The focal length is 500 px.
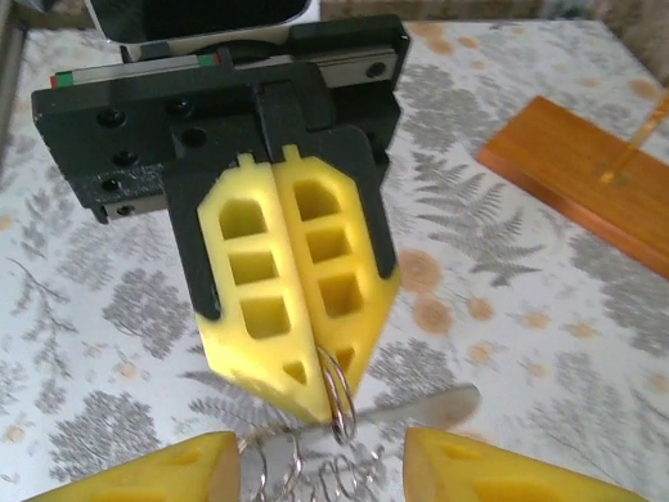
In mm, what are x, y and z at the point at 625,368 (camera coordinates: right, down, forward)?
(214, 87, 372)

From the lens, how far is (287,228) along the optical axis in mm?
120

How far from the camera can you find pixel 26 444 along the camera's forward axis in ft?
0.945

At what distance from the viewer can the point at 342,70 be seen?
0.146 m

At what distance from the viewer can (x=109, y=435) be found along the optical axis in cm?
29.7

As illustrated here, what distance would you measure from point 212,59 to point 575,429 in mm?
331

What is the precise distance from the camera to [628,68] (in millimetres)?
623

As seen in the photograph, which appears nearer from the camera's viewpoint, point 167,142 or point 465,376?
point 167,142

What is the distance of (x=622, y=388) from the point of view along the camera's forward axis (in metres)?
0.362

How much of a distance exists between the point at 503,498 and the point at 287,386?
5.4 cm

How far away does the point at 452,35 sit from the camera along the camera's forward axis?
2.031 feet

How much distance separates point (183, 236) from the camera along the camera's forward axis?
0.114 m

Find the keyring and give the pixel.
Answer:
[337,389]

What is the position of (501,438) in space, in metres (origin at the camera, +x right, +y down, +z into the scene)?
(0.109, 0.123, 0.329)

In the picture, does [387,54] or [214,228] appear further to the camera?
[387,54]

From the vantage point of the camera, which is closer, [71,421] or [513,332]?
[71,421]

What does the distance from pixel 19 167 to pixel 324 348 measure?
40.6 centimetres

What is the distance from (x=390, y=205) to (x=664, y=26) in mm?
452
